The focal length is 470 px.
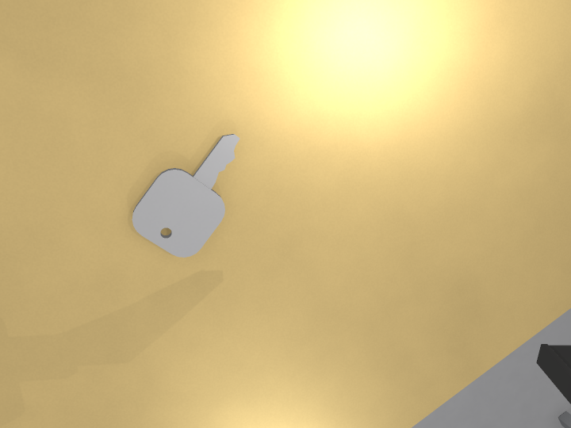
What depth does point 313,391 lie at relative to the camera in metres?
0.208

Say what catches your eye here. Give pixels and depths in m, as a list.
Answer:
- key [185, 204]: 0.169 m

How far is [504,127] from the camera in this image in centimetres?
20.0

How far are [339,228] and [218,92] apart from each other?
0.072 metres

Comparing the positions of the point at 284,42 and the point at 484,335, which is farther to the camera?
the point at 484,335

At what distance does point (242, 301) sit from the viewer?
0.188 metres

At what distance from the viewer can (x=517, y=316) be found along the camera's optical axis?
0.749 feet

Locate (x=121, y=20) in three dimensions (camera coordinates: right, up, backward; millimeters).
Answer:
(-53, 63, -153)

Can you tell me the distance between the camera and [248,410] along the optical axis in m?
0.202

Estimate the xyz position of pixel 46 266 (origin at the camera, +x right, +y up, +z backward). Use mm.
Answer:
(-84, -19, -165)

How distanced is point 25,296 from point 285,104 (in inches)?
4.54

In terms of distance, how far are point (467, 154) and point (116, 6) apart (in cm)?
14.5

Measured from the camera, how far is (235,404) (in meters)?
0.199

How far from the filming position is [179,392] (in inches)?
7.51

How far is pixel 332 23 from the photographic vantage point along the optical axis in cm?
17.0

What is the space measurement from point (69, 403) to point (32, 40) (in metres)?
0.131

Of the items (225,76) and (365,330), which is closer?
(225,76)

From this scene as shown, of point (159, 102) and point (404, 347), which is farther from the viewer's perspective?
point (404, 347)
